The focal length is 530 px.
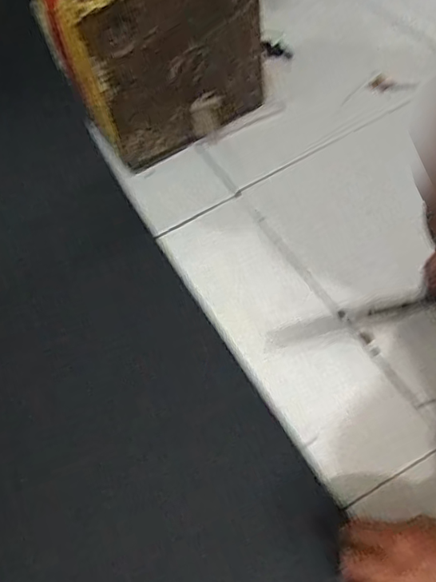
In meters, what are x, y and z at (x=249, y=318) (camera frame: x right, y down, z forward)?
(0.036, 0.032, 0.616)

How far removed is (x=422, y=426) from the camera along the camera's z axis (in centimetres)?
53.7

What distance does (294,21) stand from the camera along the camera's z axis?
104.0 cm

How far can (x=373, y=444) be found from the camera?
535 millimetres

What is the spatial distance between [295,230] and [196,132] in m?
0.217

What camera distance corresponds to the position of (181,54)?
2.239 feet

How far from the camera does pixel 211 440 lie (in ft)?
3.287

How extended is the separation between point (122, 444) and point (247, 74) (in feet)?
2.169

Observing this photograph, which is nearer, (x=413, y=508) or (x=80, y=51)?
(x=413, y=508)

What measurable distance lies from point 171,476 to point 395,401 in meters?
0.556

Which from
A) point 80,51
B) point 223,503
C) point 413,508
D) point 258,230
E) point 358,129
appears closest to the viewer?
point 413,508

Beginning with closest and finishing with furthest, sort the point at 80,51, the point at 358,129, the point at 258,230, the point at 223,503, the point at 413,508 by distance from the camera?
the point at 413,508
the point at 80,51
the point at 258,230
the point at 358,129
the point at 223,503

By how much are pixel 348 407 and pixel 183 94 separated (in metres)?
0.456

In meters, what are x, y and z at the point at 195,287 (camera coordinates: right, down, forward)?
(-0.028, -0.004, 0.653)

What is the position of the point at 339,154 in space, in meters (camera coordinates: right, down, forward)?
(0.169, -0.189, 0.755)

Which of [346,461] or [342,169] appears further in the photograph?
[342,169]

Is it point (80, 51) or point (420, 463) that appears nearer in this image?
point (420, 463)

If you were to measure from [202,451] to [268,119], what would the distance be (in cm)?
60.5

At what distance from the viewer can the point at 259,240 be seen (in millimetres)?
693

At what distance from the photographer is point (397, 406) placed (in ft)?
1.811

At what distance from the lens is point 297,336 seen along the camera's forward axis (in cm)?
58.4

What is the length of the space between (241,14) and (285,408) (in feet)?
1.622

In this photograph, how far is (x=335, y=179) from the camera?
2.395 feet
